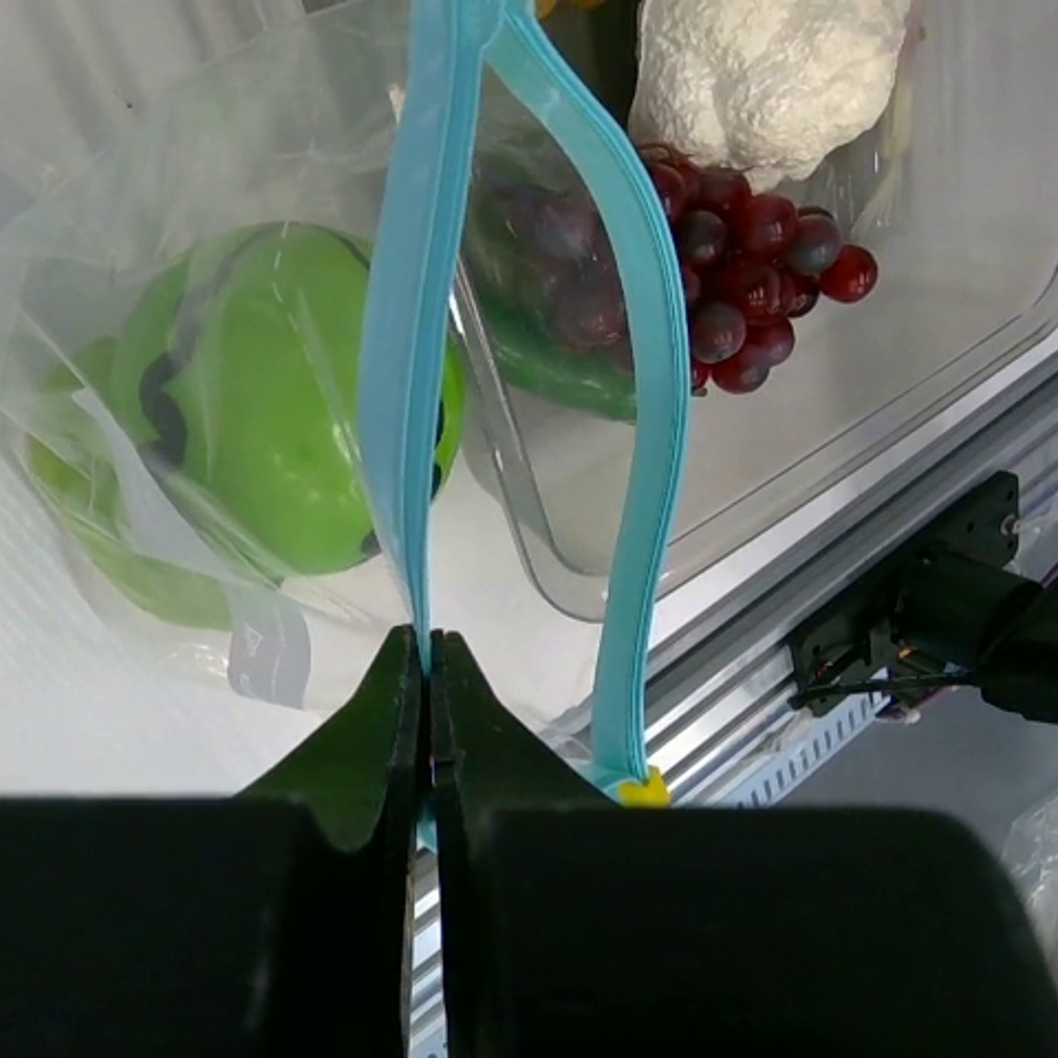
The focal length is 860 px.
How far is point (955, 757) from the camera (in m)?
0.641
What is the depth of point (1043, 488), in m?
0.581
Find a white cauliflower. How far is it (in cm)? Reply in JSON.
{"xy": [757, 87], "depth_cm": 27.3}
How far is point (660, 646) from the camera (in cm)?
45.5
